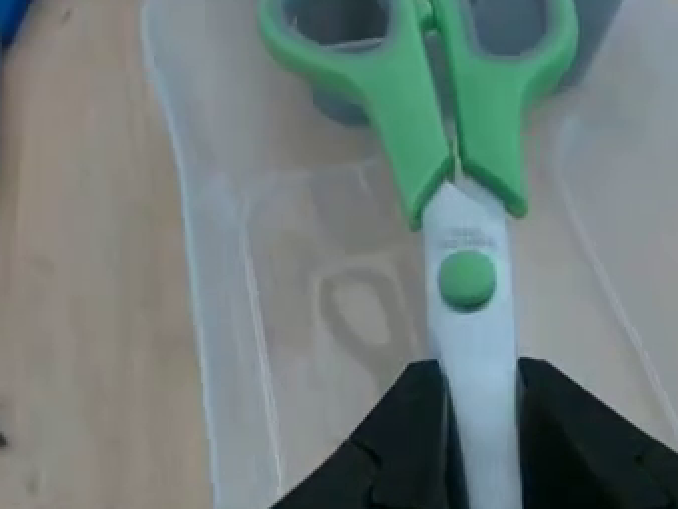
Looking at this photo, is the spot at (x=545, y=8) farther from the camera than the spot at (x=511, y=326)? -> Yep.
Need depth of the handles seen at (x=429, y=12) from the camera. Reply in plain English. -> The z-distance from the camera to the handles seen at (x=429, y=12) is 13.0 centimetres.
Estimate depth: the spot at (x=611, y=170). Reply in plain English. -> By my estimate, the spot at (x=611, y=170) is 23.7 centimetres from the camera.
